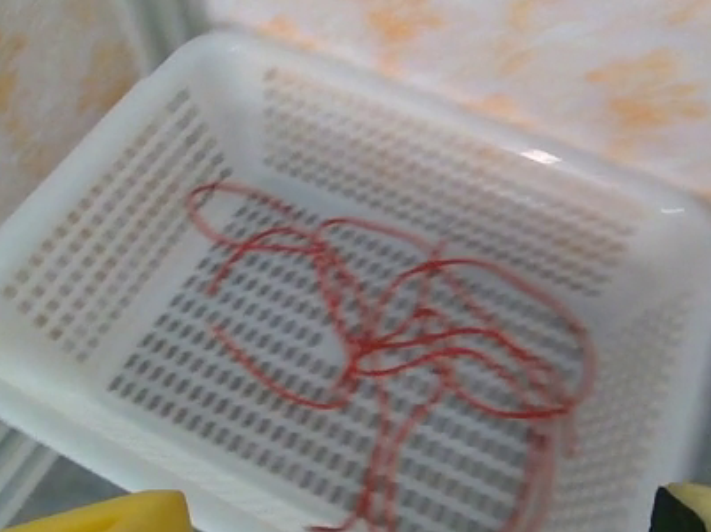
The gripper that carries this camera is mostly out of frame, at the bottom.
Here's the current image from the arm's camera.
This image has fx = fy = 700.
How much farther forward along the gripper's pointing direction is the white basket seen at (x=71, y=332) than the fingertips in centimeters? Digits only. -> 27.1
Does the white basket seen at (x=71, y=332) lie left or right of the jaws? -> left
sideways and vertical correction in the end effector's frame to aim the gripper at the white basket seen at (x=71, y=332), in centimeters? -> left: 19.7, down: 13.8
